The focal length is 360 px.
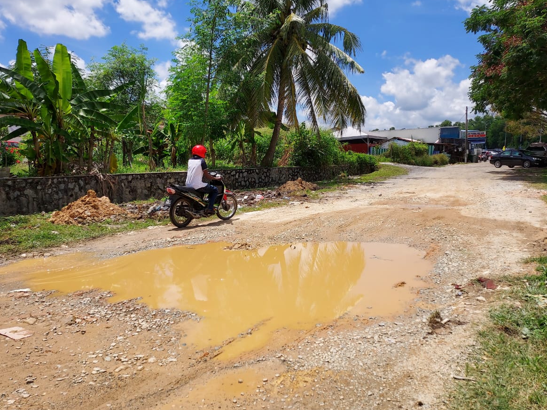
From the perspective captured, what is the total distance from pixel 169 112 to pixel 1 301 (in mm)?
11254

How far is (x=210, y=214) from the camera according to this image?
8142 mm

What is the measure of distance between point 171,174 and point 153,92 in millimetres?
10280

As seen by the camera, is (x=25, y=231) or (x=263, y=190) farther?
(x=263, y=190)

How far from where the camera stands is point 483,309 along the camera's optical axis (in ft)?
11.5

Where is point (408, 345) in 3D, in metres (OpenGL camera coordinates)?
(1.12, -1.17, -2.98)

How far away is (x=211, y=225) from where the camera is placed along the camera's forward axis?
8.04 metres

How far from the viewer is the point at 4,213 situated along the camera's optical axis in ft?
26.5

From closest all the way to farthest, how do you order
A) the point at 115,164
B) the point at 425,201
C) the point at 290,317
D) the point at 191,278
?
the point at 290,317
the point at 191,278
the point at 425,201
the point at 115,164

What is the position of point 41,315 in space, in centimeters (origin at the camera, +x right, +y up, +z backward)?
(-241, -115, -378)

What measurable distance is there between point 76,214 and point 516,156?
1133 inches

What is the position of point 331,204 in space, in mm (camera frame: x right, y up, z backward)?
(1716, 14, -10675)

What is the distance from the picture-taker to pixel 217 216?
873 cm

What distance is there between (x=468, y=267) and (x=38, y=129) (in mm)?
10123

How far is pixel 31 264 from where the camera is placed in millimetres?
5610

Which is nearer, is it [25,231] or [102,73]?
[25,231]

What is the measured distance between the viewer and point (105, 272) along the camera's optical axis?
5.19m

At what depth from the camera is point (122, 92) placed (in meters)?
17.7

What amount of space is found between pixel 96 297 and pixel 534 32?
1710 centimetres

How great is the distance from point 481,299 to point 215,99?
1207 cm

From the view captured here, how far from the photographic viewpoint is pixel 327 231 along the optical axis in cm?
716

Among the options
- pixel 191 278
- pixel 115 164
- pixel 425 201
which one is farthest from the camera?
pixel 115 164

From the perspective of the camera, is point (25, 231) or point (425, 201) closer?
point (25, 231)
